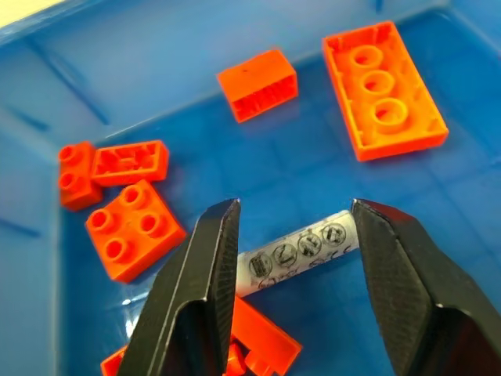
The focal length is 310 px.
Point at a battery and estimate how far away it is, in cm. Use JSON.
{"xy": [301, 250], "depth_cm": 11.3}
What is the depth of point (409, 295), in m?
0.065
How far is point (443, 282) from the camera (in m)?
0.060
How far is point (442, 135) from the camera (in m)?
0.119
